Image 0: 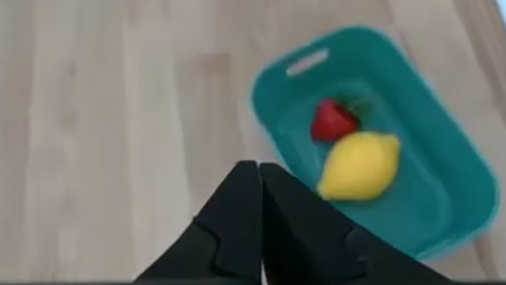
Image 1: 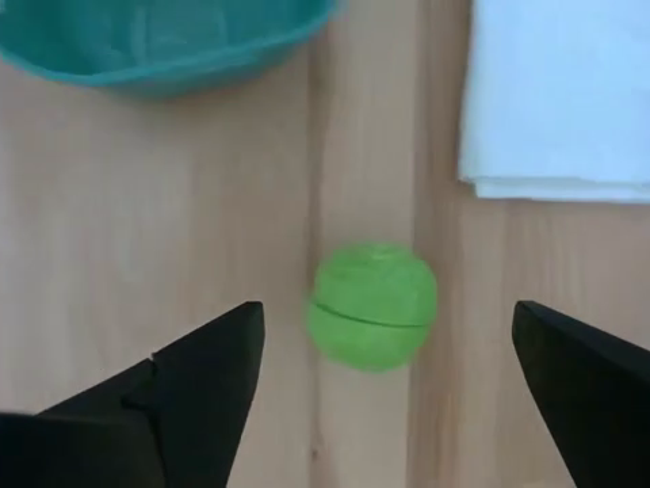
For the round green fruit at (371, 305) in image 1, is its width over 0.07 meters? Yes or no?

no

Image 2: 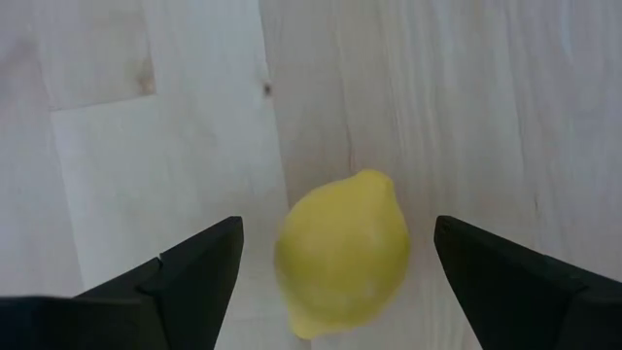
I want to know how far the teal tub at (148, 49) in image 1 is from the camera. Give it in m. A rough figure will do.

0.16 meters

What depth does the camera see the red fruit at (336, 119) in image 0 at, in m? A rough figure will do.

0.33 meters

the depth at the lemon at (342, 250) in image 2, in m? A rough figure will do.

0.09 meters

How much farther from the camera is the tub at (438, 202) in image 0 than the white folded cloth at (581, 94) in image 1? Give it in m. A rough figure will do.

0.13 meters

